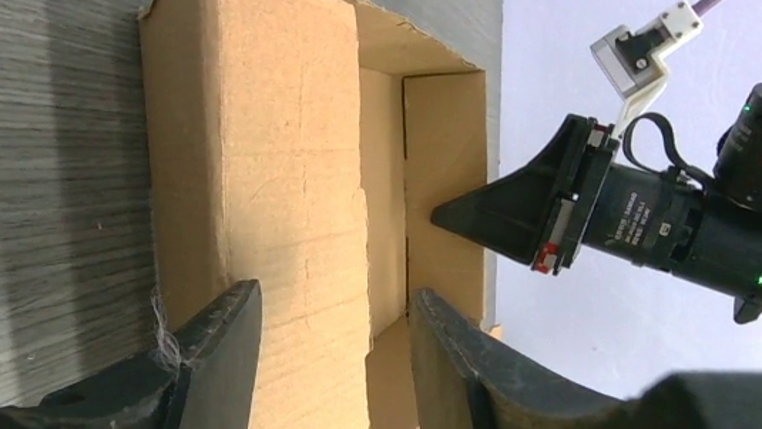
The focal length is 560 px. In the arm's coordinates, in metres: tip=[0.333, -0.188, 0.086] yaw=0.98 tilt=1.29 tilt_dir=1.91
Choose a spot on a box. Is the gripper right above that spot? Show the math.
Box: at (312, 123)
Going straight down, the gripper lands at: (279, 286)
Error right in the image ≈ 0.011 m
Error up in the image ≈ 0.047 m
Image right, in the arm's axes = (cos(yaw), sin(yaw)) = (cos(0.98), sin(0.98)) = (0.557, 0.830)
Image up, in the arm's axes = (-sin(yaw), cos(yaw)) = (-0.830, 0.557)
Move = error right * image right + error up * image up = 0.011 * (0.557, 0.830) + 0.047 * (-0.830, 0.557) = (-0.033, 0.035) m
Target = tip + move = (0.333, -0.188) + (-0.033, 0.035) = (0.300, -0.153) m
Length of the move = sqrt((-0.033)^2 + 0.035^2) = 0.048 m
Lined up (within 0.02 m)? 0.048 >= 0.02, so no
